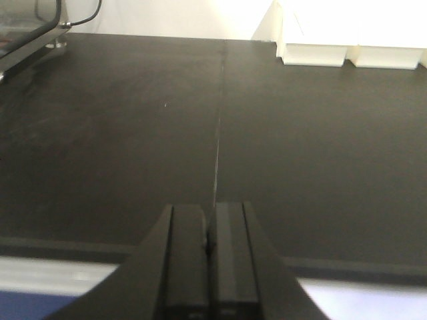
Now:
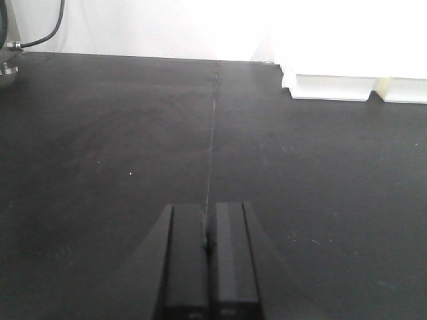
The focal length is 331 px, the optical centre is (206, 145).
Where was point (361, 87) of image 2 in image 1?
[337, 54]
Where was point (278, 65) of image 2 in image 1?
[274, 42]
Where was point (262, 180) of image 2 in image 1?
[257, 110]
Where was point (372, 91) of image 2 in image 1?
[346, 59]
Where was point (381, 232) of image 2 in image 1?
[335, 136]
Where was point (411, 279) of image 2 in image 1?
[350, 157]
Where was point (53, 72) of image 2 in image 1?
[94, 46]
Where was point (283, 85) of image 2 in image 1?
[277, 55]
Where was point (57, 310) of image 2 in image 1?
[131, 163]
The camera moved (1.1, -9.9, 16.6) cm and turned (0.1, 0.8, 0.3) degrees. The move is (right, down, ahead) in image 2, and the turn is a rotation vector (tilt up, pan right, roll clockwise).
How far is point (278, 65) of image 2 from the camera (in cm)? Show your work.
In image 1: (274, 42)
Lens distortion: small
Corrected for the turn = (274, 42) rotated by (-0.1, -0.8, -0.3) degrees = (269, 43)
Parallax in y = 43 - 65 = -22 px
Pixels from centre = 43 - 145 = -102 px
Depth = (focal length × move down - pixels from centre × move ahead) / parallax = (331 × (-9.9) - (-102) × 16.6) / (-22) = (-3276.9 - (-1693.2)) / (-22) = -1583.7 / (-22) = 72.0 cm
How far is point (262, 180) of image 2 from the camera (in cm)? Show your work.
In image 1: (257, 110)
Lens distortion: small
Corrected for the turn = (257, 110) rotated by (-0.1, -0.8, -0.3) degrees = (252, 110)
Parallax in y = 110 - 180 = -70 px
Pixels from centre = 110 - 145 = -35 px
Depth = (focal length × move down - pixels from centre × move ahead) / parallax = (331 × (-9.9) - (-35) × 16.6) / (-70) = (-3276.9 - (-581)) / (-70) = -2695.9 / (-70) = 38.5 cm
